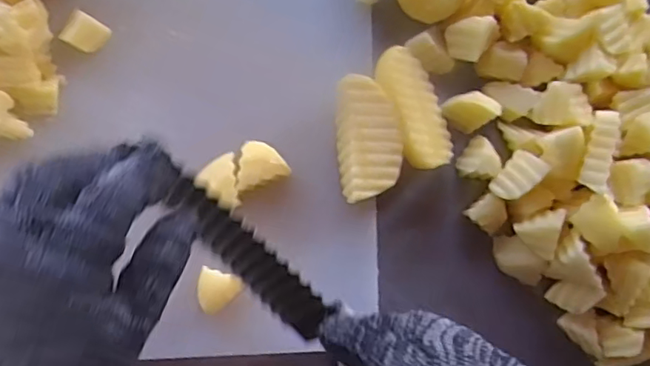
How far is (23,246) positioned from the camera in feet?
0.706

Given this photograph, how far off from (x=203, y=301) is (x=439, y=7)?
244mm

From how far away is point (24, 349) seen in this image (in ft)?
0.689

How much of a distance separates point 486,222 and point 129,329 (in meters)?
0.244

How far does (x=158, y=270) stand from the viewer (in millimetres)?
240

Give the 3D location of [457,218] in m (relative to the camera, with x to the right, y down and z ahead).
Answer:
(0.092, 0.024, 0.390)

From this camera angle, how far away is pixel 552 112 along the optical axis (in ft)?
1.217

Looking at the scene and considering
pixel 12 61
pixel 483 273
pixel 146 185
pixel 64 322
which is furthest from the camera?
pixel 483 273

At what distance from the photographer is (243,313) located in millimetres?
372

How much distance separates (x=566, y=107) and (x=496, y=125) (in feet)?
0.156

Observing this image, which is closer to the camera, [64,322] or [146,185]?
[64,322]

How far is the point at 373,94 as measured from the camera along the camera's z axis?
35.3cm

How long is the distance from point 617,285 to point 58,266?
0.331 metres

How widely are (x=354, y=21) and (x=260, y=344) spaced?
8.82 inches

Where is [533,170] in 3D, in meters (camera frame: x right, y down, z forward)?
(0.135, -0.008, 0.363)

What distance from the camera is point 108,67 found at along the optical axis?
14.08 inches

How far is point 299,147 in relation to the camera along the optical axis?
0.368 metres

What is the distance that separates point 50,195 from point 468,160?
10.20 inches

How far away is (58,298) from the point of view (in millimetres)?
210

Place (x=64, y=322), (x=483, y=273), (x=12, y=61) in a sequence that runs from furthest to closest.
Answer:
(x=483, y=273)
(x=12, y=61)
(x=64, y=322)

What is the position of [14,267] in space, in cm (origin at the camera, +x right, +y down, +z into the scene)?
(-11.8, 3.2, 21.2)

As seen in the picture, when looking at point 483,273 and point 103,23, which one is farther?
point 483,273
